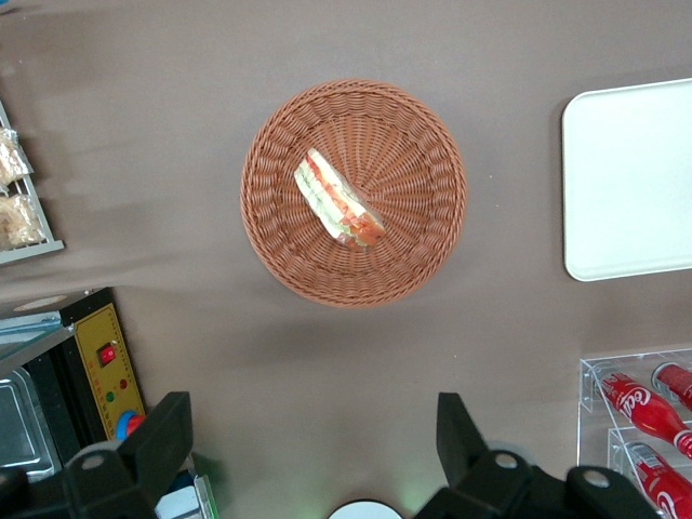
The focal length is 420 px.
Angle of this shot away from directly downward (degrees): 11
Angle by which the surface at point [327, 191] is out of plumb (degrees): 40
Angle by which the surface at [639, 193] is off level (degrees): 0
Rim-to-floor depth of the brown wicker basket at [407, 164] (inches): 1.7
